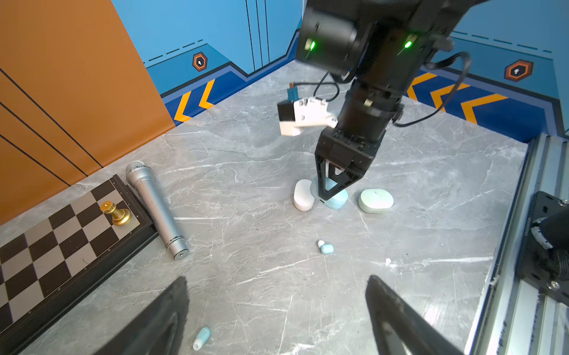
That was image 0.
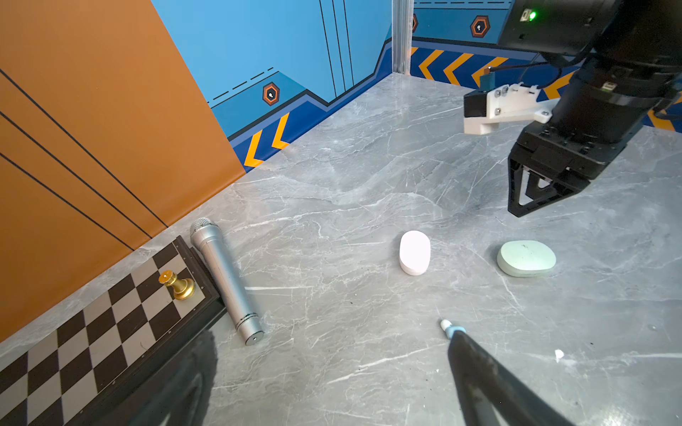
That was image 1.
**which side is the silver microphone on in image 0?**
left

